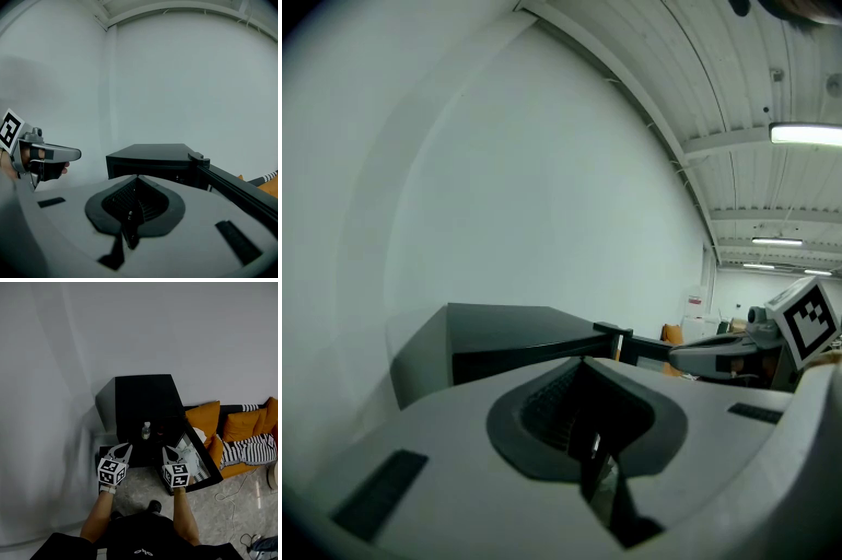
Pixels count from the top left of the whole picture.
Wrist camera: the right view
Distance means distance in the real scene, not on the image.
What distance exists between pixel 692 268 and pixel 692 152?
5.393 ft

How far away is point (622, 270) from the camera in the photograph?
0.983 m

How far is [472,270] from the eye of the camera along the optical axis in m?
0.507

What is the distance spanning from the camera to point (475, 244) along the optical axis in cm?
50.3

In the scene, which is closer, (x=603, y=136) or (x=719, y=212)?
(x=603, y=136)

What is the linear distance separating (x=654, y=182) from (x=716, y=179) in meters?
1.605

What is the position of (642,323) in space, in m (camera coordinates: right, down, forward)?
(0.643, 0.352, 1.220)

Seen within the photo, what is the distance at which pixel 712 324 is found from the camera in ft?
7.293

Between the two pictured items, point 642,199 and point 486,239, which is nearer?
point 486,239

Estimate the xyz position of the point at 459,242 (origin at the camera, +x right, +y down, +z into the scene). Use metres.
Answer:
(-0.320, -0.116, 0.472)

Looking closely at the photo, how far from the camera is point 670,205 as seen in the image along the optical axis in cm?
142.9

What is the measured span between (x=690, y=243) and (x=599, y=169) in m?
1.998

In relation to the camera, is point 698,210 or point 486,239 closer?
point 486,239

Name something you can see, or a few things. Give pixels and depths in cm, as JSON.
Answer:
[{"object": "fridge", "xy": [511, 338], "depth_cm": 28.4}]

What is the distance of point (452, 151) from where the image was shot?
0.400 m

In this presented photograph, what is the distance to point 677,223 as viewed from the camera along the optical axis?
61.71 inches

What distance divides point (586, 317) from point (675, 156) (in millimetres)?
2069

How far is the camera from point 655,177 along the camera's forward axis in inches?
47.00
